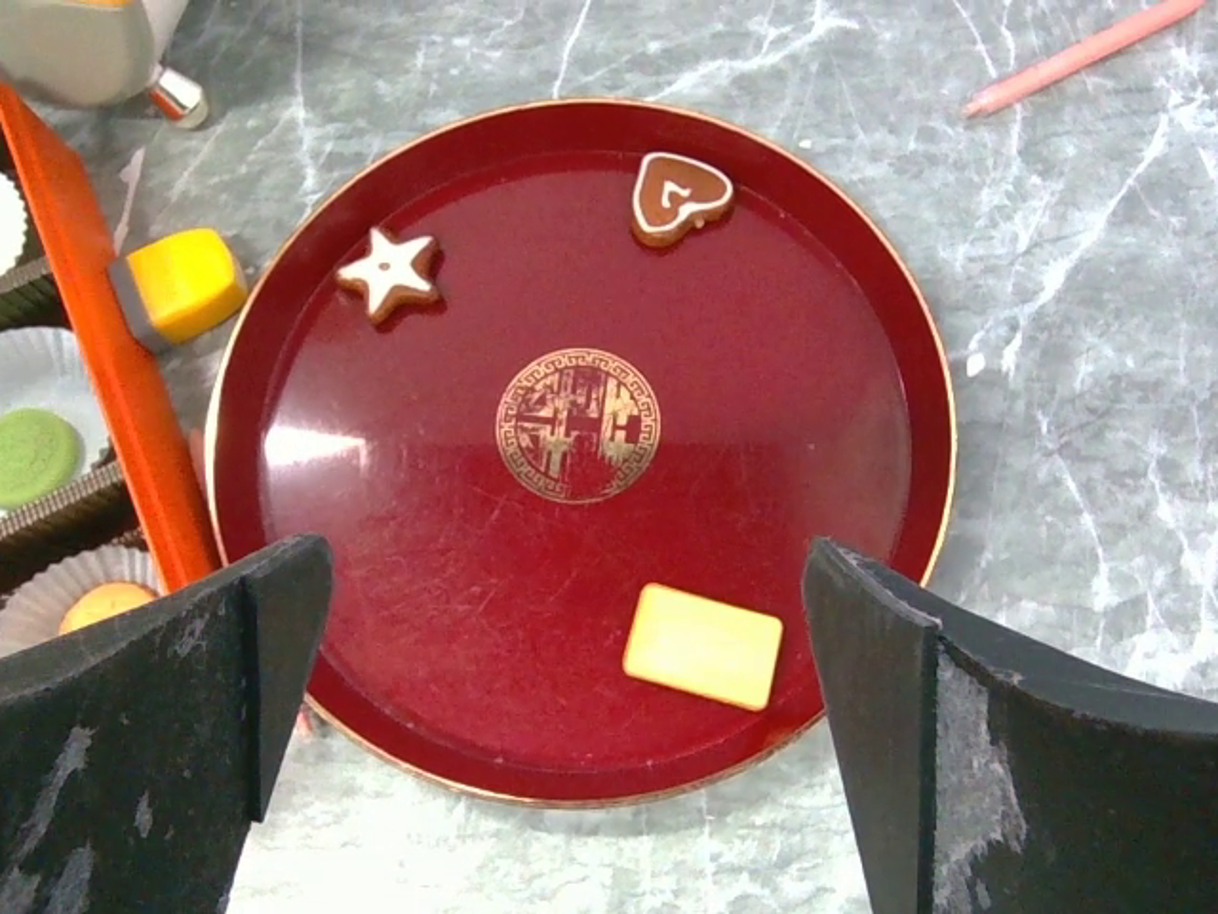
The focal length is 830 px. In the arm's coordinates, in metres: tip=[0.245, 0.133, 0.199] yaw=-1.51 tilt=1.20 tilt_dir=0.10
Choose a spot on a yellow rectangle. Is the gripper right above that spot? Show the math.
Yellow rectangle: at (703, 646)
Spot straight below the gripper: (625, 652)
Error right in the image ≈ 0.030 m
Error up in the image ≈ 0.002 m
Image right, in the arm's axes = (cos(yaw), sin(yaw)) = (cos(-1.51), sin(-1.51)) = (0.061, -0.998)
Image up, in the arm's axes = (-sin(yaw), cos(yaw)) = (0.998, 0.061)
Move = error right × image right + error up × image up = 0.030 × (0.061, -0.998) + 0.002 × (0.998, 0.061) = (0.004, -0.030) m
New position = tip + move = (0.245, 0.133) + (0.004, -0.030) = (0.249, 0.103) m
Distance to move = √(0.004² + (-0.030)²) = 0.030 m
Lined up (within 0.02 m)? 0.030 ≥ 0.02, so no
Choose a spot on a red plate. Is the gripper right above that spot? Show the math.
Red plate: at (752, 334)
Spot straight below the gripper: (625, 652)
Error right in the image ≈ 0.056 m
Error up in the image ≈ 0.137 m
Image right, in the arm's axes = (cos(yaw), sin(yaw)) = (cos(-1.51), sin(-1.51)) = (0.061, -0.998)
Image up, in the arm's axes = (-sin(yaw), cos(yaw)) = (0.998, 0.061)
Move = error right × image right + error up × image up = 0.056 × (0.061, -0.998) + 0.137 × (0.998, 0.061) = (0.140, -0.048) m
New position = tip + move = (0.245, 0.133) + (0.140, -0.048) = (0.385, 0.085) m
Distance to move = √(0.140² + (-0.048)²) = 0.148 m
Lined up (within 0.02 m)? 0.148 ≥ 0.02, so no
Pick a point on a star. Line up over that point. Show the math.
Star: at (383, 277)
Spot straight below the gripper: (625, 652)
Error right in the image ≈ -0.106 m
Error up in the image ≈ 0.164 m
Image right, in the arm's axes = (cos(yaw), sin(yaw)) = (cos(-1.51), sin(-1.51)) = (0.061, -0.998)
Image up, in the arm's axes = (-sin(yaw), cos(yaw)) = (0.998, 0.061)
Move = error right × image right + error up × image up = -0.106 × (0.061, -0.998) + 0.164 × (0.998, 0.061) = (0.157, 0.116) m
New position = tip + move = (0.245, 0.133) + (0.157, 0.116) = (0.402, 0.249) m
Distance to move = √(0.157² + 0.116²) = 0.195 m
Lined up already (within 0.02 m)? 0.195 ≥ 0.02, so no
